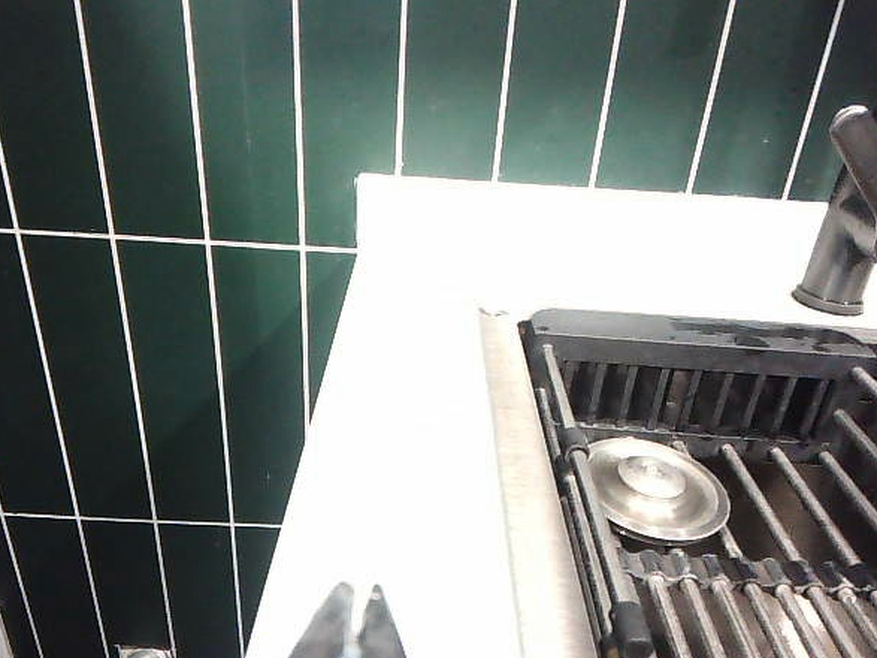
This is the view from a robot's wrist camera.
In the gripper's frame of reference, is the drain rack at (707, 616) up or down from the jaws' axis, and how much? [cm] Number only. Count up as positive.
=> -19.3
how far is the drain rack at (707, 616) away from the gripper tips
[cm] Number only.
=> 28.4
